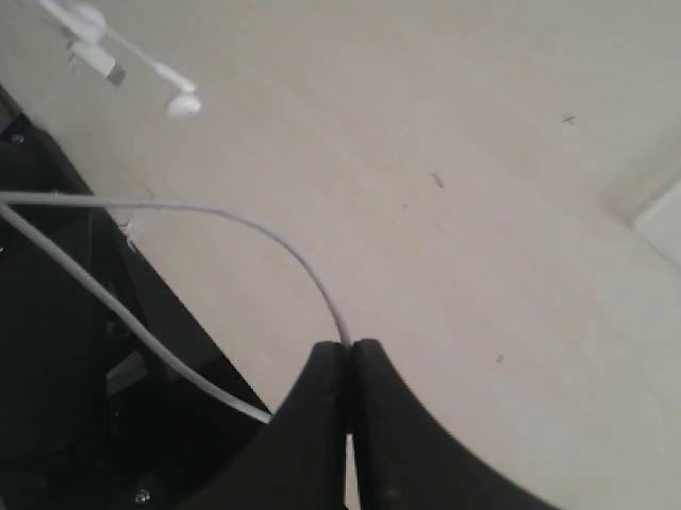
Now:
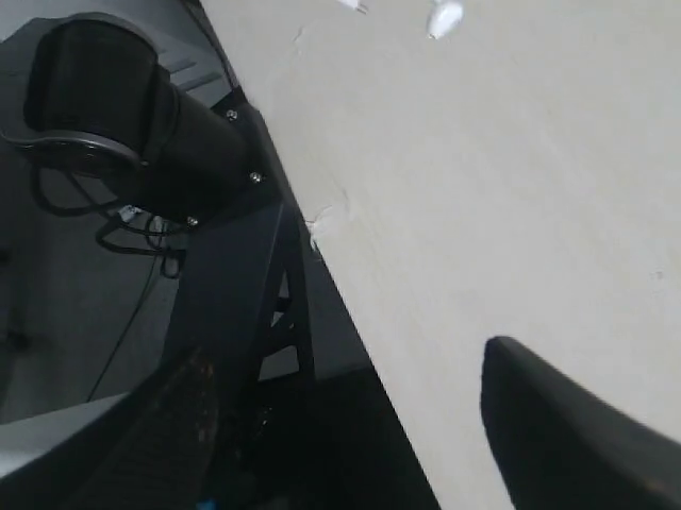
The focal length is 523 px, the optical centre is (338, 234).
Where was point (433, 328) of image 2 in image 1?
[253, 290]
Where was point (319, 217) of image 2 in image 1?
[131, 219]
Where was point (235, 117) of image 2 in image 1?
[22, 141]
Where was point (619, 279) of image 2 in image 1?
[380, 215]
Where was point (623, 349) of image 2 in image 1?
[392, 265]
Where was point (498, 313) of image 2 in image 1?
[301, 264]
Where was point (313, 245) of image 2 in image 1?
[131, 247]
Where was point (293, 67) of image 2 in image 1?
[73, 85]
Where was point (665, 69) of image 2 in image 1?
[382, 51]
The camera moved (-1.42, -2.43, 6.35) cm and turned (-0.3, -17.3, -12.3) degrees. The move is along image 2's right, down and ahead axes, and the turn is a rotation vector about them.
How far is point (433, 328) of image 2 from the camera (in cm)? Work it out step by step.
In image 1: (253, 290)
Lens distortion: small
Corrected for the turn = (253, 290) rotated by (0.3, 17.3, 12.3) degrees = (401, 285)
Shift in y = 285 - 328 = -43 px
Pixels from centre = 285 - 234 = 51 px
Depth = (focal length * move down - pixels from centre * move ahead) / shift = (523 * (-2.43) - 51 * 6.35) / (-43) = (-1270.89 - 323.85) / (-43) = -1594.74 / (-43) = 37.1 cm
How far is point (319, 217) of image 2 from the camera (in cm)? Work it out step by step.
In image 1: (131, 219)
Lens distortion: small
Corrected for the turn = (131, 219) rotated by (0.3, 17.3, 12.3) degrees = (305, 193)
Shift in y = 193 - 217 = -24 px
Pixels from centre = 193 - 234 = -41 px
Depth = (focal length * move down - pixels from centre * move ahead) / shift = (523 * (-2.43) - (-41) * 6.35) / (-24) = (-1270.89 - (-260.35)) / (-24) = -1010.54 / (-24) = 42.1 cm
